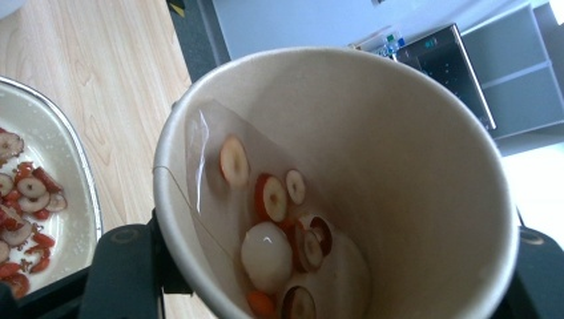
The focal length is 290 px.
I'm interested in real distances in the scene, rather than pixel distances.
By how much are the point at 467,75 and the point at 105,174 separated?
1831 millimetres

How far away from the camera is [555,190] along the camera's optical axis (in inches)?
66.48

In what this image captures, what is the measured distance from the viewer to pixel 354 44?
54.37 inches

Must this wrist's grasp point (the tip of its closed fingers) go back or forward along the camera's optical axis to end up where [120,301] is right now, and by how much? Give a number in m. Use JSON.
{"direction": "back", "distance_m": 0.061}

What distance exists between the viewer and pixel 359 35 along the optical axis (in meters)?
1.360

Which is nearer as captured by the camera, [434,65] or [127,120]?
[127,120]

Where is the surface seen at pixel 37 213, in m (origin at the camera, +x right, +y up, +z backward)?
(-0.148, -0.033, -0.175)

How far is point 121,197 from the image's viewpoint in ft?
1.097

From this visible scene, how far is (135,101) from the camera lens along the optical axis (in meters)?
0.391

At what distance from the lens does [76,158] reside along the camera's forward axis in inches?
7.34

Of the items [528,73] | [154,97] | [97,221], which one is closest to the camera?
[97,221]

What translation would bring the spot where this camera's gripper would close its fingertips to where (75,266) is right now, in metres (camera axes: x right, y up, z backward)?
(-0.133, -0.056, -0.061)

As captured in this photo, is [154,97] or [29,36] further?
[154,97]

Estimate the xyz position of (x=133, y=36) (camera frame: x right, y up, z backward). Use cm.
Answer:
(-21.9, 18.4, -42.6)

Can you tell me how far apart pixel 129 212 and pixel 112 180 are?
42 millimetres

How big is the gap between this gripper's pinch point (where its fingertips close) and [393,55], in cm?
175.8

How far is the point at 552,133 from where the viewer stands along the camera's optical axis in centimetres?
175.6

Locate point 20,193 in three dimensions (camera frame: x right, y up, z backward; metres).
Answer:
(-0.152, -0.019, -0.167)

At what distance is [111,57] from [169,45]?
0.408 ft

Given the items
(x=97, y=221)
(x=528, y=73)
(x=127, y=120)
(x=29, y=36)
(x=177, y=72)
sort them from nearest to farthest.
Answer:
(x=97, y=221)
(x=29, y=36)
(x=127, y=120)
(x=177, y=72)
(x=528, y=73)

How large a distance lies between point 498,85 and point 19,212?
2355mm

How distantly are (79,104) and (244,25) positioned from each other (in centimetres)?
149.0

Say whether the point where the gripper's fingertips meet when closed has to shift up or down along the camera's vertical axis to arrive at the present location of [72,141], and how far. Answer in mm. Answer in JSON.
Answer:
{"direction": "up", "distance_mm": 20}

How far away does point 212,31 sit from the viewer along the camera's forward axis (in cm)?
174.2

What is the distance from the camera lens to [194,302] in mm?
372

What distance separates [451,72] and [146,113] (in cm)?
172.9

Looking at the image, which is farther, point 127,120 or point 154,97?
point 154,97
